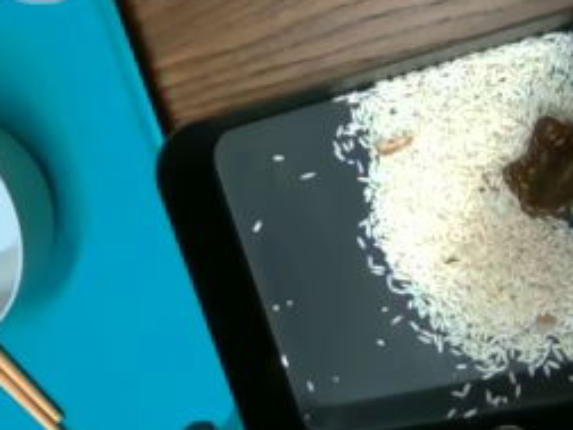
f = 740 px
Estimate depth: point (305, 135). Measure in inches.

13.4 inches

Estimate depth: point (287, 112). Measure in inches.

13.3 inches

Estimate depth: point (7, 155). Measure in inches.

14.5 inches

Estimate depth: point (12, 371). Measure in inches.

16.6 inches

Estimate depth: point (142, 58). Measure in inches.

14.1 inches

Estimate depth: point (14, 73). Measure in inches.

14.9 inches

